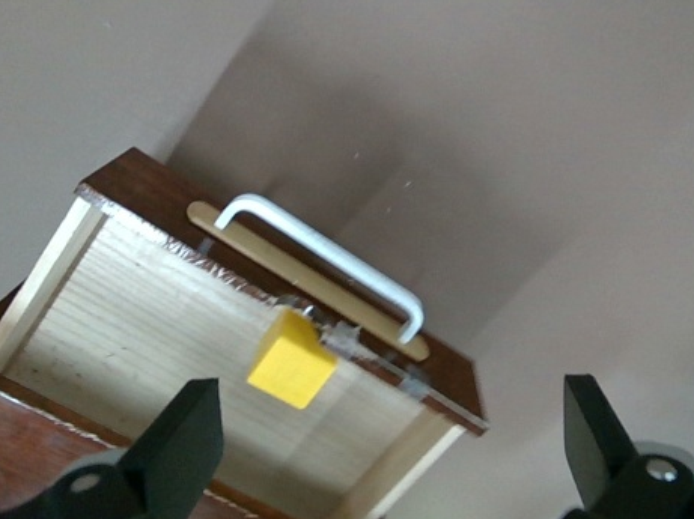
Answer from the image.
If a tool sits on the left side of the yellow block at 292,367 in the camera's view and pushes it sideways, will the yellow block at 292,367 move away from the gripper? no
If the yellow block at 292,367 slid straight toward the gripper, which way would it move across this image, right or left? right
Sweeping a ruler's edge bottom-to-top across the picture, which object does it meet first, the handle at 255,205 or the yellow block at 292,367? the yellow block
